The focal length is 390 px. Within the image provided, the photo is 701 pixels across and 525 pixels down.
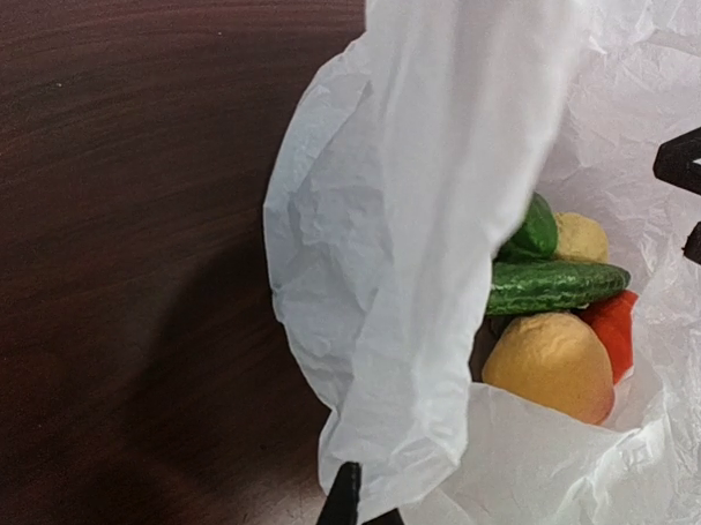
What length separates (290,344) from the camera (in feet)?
0.582

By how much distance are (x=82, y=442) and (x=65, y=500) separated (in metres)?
0.028

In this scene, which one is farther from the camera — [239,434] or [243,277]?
[243,277]

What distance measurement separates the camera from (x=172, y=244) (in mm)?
179

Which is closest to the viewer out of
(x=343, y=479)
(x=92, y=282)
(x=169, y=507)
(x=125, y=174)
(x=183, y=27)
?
(x=343, y=479)

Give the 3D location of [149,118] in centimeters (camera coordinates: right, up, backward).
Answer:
(-12.1, 8.8, -20.2)

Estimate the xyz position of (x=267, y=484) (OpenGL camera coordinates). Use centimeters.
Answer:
(-3.8, -9.8, -15.1)

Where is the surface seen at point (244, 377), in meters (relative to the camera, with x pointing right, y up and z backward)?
(-0.049, -0.053, -0.168)

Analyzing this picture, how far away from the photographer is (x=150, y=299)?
16.4 cm

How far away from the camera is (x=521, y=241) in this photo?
206 mm

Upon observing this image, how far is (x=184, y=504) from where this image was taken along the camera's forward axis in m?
0.132

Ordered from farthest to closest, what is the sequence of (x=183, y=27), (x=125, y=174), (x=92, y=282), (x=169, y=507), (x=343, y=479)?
(x=183, y=27), (x=125, y=174), (x=92, y=282), (x=169, y=507), (x=343, y=479)

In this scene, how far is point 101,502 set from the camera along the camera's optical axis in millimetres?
117

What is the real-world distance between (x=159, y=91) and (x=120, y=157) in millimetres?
59

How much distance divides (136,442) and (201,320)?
0.064 meters

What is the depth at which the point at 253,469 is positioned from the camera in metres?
0.152

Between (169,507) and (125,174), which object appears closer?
(169,507)

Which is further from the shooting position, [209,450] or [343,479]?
[209,450]

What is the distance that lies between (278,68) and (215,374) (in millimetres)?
222

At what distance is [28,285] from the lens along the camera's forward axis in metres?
0.139

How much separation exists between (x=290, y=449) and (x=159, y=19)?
0.314 metres

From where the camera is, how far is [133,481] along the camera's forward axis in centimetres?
12.7

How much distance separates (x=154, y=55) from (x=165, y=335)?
7.72 inches
